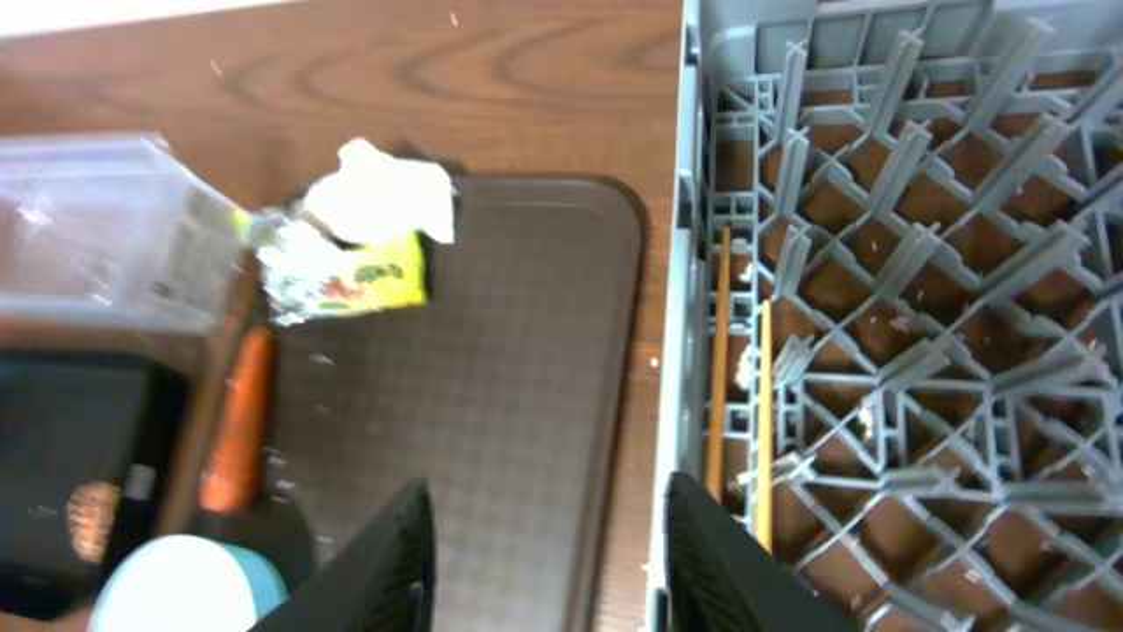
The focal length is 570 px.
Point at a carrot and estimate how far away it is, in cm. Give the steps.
Position in the image: (228, 492)
Edges: (223, 512), (268, 331)
Size in the image = √((268 - 223)² + (512 - 331)²) = 187 px
Real size ≈ 13.1 cm
Distance from the camera = focal length × real size / size in the image = 570 × 13.1 / 187 = 39.9 cm
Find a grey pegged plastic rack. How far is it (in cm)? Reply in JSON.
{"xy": [965, 90], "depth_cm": 34.0}
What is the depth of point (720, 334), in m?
0.33
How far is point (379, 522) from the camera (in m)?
0.08
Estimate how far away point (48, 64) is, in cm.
65.3
